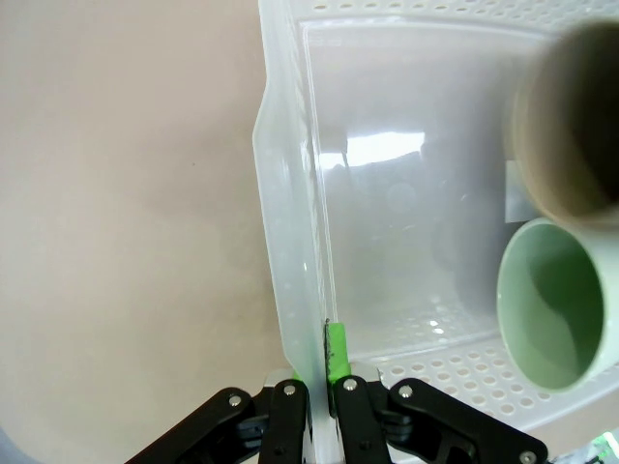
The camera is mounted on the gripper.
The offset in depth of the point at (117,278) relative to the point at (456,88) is 39 millimeters.
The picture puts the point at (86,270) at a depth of 211 millimeters.
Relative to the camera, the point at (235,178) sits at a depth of 190 millimeters.
